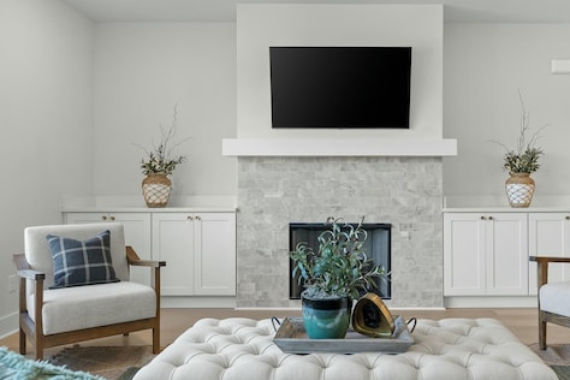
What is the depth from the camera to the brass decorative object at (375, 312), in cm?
235.2
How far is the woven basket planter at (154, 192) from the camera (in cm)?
501.6
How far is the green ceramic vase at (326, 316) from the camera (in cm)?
221.9
